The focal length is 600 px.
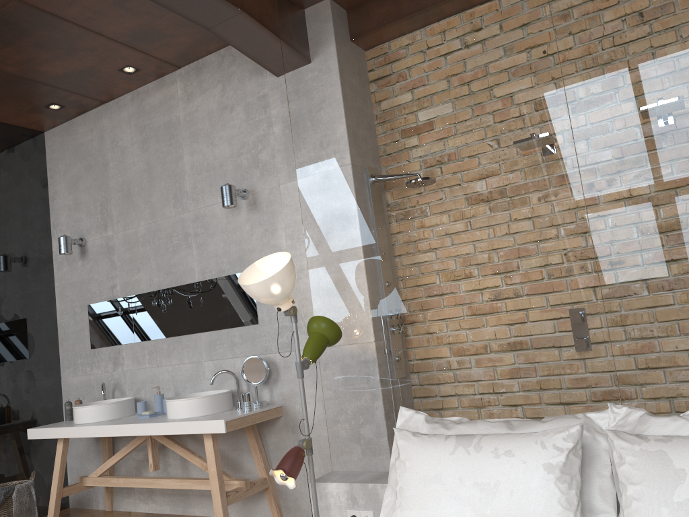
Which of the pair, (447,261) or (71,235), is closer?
(447,261)

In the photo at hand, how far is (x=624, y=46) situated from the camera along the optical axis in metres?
2.41

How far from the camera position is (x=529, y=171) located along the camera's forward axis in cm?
258

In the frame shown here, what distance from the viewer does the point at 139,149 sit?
484 centimetres

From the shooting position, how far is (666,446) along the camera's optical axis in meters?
1.84

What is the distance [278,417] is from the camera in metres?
4.01

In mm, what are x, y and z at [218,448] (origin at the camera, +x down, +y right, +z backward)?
(1181, -784, -3707)

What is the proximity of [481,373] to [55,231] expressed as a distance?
169 inches

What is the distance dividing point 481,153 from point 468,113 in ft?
0.66

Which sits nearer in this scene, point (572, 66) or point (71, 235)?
point (572, 66)

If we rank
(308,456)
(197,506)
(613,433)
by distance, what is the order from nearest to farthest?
1. (613,433)
2. (308,456)
3. (197,506)

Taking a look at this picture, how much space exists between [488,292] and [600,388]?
0.59 m

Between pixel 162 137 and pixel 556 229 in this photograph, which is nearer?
pixel 556 229

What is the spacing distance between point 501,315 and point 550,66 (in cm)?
109

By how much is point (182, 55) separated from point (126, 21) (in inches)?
22.6

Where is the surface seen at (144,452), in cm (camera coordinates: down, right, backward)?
(151, -157, -467)

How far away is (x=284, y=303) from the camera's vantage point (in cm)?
267

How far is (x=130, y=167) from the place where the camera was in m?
4.90

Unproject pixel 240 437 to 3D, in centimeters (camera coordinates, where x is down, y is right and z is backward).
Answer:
(125, -73, -417)

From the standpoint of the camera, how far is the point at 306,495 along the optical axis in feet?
12.7

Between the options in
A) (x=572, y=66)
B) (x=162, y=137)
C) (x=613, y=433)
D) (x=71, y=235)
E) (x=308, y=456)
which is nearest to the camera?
(x=613, y=433)

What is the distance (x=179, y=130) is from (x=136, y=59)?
0.59 metres

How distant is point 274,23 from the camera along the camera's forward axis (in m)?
3.68
